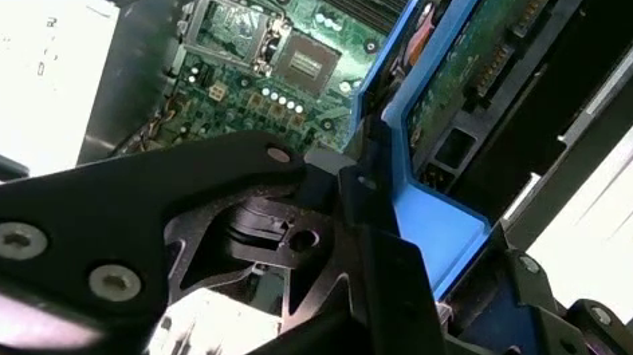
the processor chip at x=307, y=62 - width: 4.2 cm.
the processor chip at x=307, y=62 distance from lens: 41.7 cm.
